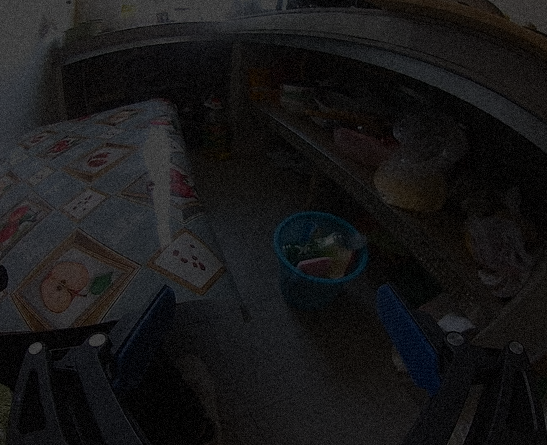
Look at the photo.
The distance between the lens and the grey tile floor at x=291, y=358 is 22.9 inches.
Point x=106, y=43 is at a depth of 30.1 inches.
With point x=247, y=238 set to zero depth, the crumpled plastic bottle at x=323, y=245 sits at -10.9 inches.
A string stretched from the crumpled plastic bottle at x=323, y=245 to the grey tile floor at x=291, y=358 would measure 12.0 inches.
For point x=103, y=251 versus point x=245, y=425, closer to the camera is point x=103, y=251.
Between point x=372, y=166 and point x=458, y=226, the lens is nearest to point x=458, y=226.
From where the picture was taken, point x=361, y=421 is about 17.6 inches away.
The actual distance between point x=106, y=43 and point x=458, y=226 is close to 61.1 inches.
